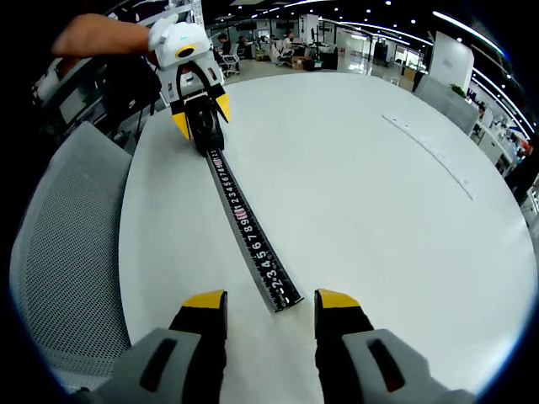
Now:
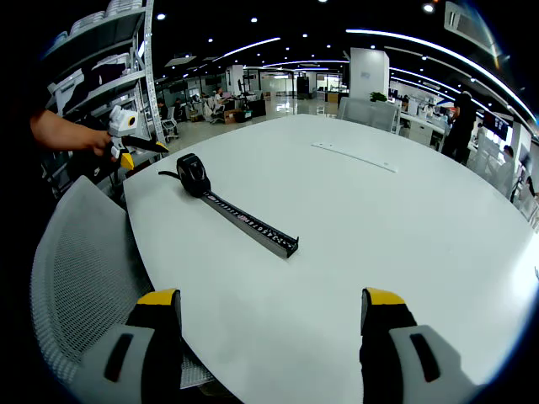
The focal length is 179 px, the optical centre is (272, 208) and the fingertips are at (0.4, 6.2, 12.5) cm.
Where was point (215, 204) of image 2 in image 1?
[216, 174]
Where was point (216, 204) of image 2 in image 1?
[218, 176]
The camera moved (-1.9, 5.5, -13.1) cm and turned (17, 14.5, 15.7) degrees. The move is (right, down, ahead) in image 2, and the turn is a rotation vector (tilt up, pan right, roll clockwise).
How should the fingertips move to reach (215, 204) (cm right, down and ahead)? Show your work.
In image 1: (216, 174)
Lens distortion: small
With the camera's turn undone = (216, 174) rotated by (-17, -14.5, -15.7) degrees = (160, 252)
Shift in x = 160 - 215 = -55 px
Pixels from centre = 160 - 272 = -112 px
Depth = (focal length × move right - pixels from centre × move ahead) / shift = (179 × (-1.9) - (-112) × (-13.1)) / (-55) = (-340.1 - 1467.2) / (-55) = -1807.3 / (-55) = 32.9 cm
Right of the camera ≈ -10.9 cm
Down from the camera ≈ -0.9 cm
Offset = (right, down, depth) - fingertips = (-10.9, -0.9, 32.9) - (0.4, 6.2, 12.5) = (-11.3, -7.1, 20.4) cm
Would closing now pinch that exact spot? no
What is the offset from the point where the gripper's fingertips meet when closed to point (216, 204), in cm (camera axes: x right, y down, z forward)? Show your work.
In image 1: (218, 176)
Lens distortion: small
With the camera's turn undone = (218, 176) rotated by (-17, -14.5, -15.7) degrees = (163, 253)
Shift in x = 163 - 216 = -53 px
Pixels from centre = 163 - 272 = -109 px
Depth = (focal length × move right - pixels from centre × move ahead) / shift = (179 × (-1.9) - (-109) × (-13.1)) / (-53) = (-340.1 - 1427.9) / (-53) = -1768 / (-53) = 33.4 cm
Right of the camera ≈ -10.7 cm
Down from the camera ≈ -0.7 cm
Offset = (right, down, depth) - fingertips = (-10.7, -0.7, 33.4) - (0.4, 6.2, 12.5) = (-11.1, -6.9, 20.9) cm
Would closing now pinch that exact spot? no
